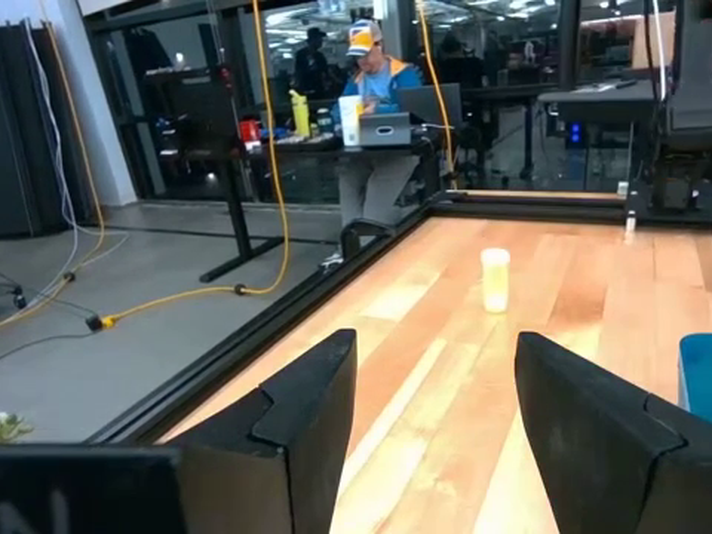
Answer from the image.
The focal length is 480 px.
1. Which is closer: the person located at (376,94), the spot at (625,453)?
the spot at (625,453)
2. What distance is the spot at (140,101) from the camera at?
13.9 feet
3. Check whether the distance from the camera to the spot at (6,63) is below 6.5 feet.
nope
